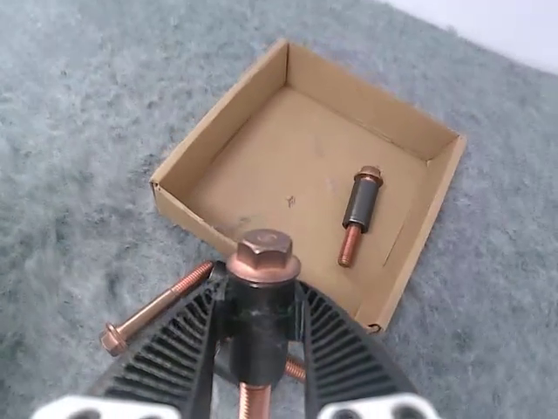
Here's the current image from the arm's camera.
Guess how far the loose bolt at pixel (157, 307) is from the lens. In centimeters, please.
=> around 23.5 cm
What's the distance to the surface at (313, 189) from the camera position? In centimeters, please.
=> around 28.3 cm
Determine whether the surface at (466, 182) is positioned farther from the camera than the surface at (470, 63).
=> no
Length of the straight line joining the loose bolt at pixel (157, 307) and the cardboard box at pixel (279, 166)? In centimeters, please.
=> around 12.7 cm
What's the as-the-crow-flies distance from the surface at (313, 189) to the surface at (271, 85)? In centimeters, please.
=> around 9.0 cm
